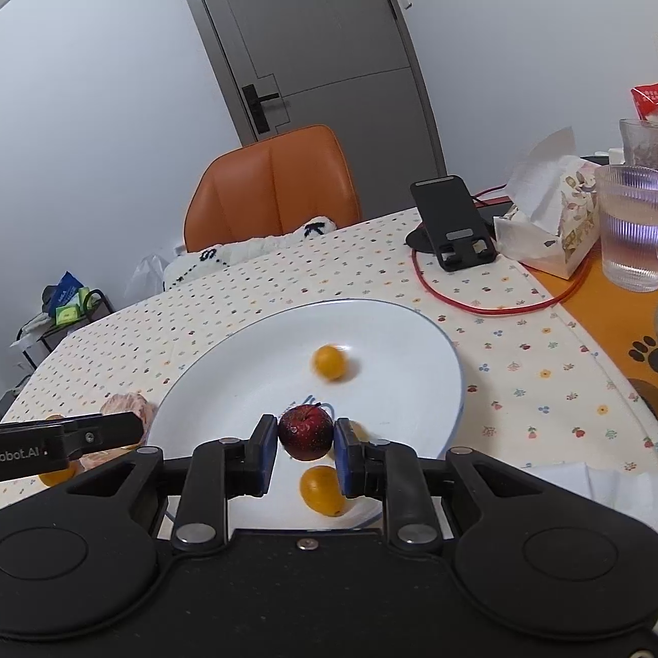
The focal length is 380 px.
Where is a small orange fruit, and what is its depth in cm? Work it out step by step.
Position in the image: (328, 359)
Endpoints: (317, 350), (343, 375)
Span in pixels = √((343 − 317)² + (375 − 350)²) = 36 px
Real span ≈ 2.6 cm
Depth = focal length × real span / span in pixels = 380 × 2.6 / 36 = 27.4 cm
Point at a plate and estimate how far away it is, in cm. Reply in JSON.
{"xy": [402, 387], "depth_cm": 23.8}
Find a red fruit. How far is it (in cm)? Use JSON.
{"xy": [306, 428], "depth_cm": 13.1}
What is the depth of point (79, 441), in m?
0.15
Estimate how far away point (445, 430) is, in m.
0.17
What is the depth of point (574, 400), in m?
0.19
